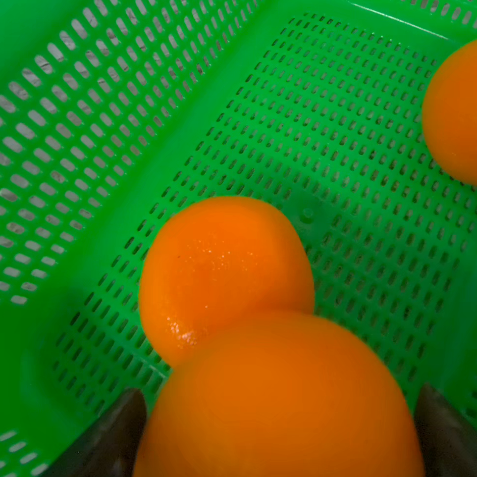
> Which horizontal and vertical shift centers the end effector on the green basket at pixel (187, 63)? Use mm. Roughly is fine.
59 to the left, 76 up
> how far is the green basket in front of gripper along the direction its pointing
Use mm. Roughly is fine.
159
